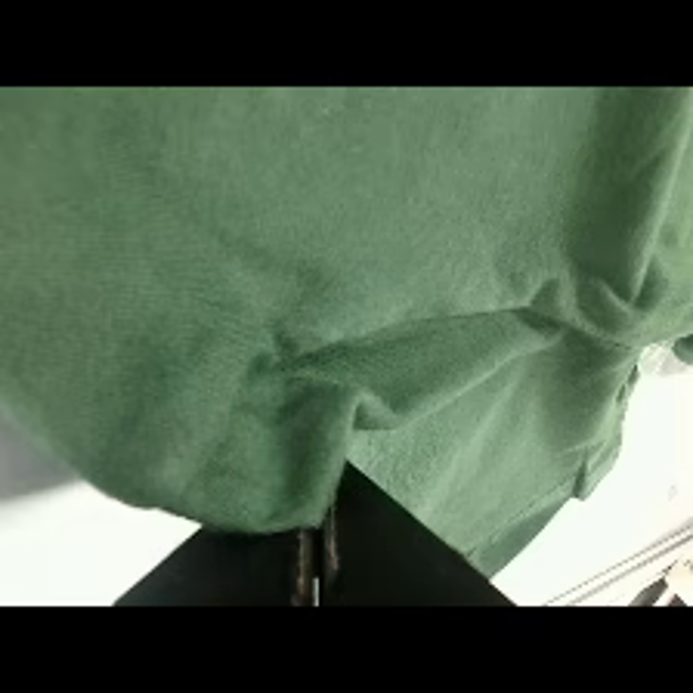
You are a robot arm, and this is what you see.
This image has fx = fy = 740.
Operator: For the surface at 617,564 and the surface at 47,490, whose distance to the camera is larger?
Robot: That would be the surface at 617,564.
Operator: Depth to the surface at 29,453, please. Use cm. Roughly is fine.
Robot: Maybe 12 centimeters.
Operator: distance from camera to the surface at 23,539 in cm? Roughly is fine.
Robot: Roughly 13 centimeters.
